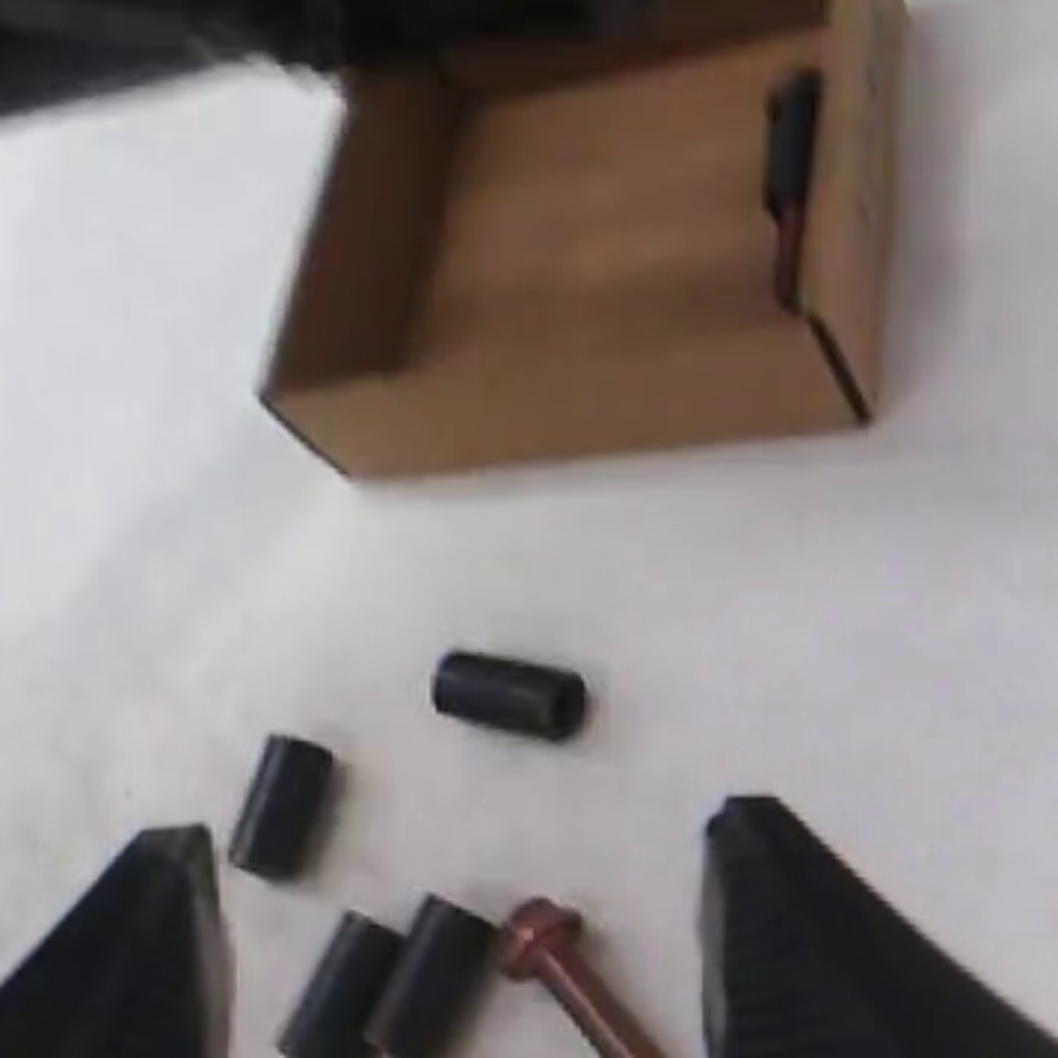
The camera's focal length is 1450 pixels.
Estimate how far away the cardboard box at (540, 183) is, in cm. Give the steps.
Real size ≈ 15.5 cm
Endpoints: (319, 208), (893, 145)
Apparent size = √((893 - 319)² + (208 - 145)²) = 577 px
Depth = focal length × real size / apparent size = 1450 × 15.5 / 577 = 39.0 cm
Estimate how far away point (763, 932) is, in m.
0.10
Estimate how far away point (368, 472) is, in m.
0.41
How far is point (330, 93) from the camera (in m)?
0.53
